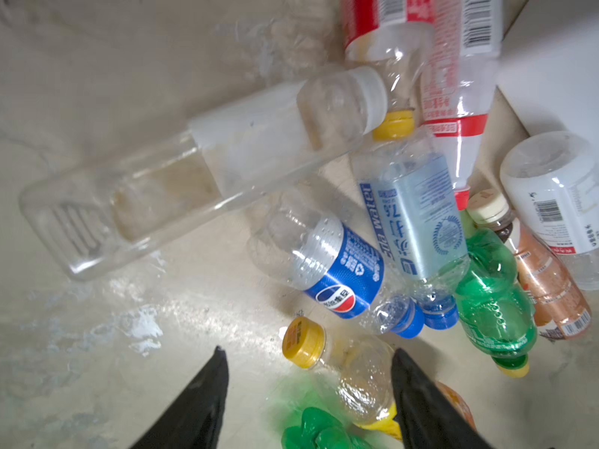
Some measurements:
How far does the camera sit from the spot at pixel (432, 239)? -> 7.1 inches
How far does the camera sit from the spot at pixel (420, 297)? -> 7.8 inches
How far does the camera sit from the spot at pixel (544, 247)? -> 8.9 inches
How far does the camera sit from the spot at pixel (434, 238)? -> 7.1 inches
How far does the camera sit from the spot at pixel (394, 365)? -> 3.6 inches
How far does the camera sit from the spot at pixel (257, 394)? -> 8.7 inches
